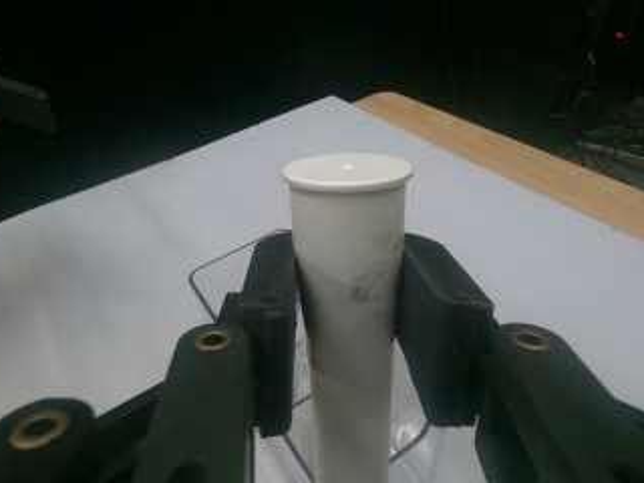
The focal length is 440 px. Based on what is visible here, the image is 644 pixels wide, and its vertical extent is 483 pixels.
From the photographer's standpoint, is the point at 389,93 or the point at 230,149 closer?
the point at 230,149

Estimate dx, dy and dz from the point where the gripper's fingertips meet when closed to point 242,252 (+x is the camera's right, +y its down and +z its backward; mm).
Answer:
(-46, 0, -122)

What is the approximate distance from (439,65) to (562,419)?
60.71 inches

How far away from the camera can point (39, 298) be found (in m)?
0.364

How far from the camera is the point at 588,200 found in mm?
429

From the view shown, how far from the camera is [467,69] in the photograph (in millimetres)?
1437

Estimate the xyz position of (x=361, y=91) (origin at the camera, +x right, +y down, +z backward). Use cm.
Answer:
(11.4, -44.1, -129.2)

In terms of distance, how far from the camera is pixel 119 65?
793mm

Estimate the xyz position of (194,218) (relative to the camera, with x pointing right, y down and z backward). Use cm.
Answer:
(-12.9, -2.3, -43.4)

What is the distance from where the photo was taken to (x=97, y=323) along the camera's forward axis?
338 millimetres

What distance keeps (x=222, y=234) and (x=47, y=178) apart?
556 millimetres

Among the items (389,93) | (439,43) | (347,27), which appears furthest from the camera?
(439,43)

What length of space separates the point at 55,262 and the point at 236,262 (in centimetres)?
26.3

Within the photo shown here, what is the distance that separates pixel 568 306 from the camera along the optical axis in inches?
12.32

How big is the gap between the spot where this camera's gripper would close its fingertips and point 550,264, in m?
0.290

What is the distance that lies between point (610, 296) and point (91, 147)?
837 mm

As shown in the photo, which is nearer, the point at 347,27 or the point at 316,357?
the point at 316,357

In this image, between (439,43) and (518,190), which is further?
(439,43)

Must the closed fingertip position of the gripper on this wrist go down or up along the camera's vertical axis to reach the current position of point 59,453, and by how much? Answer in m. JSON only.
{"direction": "down", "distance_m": 0.017}

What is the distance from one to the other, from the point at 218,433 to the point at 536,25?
62.22 inches

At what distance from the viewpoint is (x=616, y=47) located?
166.6 centimetres

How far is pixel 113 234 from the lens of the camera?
42.5 centimetres

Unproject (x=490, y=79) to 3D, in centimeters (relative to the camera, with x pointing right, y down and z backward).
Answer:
(54.4, -52.7, -144.4)

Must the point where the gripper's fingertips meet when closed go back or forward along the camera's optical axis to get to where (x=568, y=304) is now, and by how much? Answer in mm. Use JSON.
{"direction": "forward", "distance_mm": 202}

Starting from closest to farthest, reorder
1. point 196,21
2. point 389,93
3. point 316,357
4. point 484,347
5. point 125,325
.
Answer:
point 484,347
point 316,357
point 125,325
point 389,93
point 196,21

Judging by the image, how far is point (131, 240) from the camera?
0.415 metres

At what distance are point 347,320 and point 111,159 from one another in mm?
877
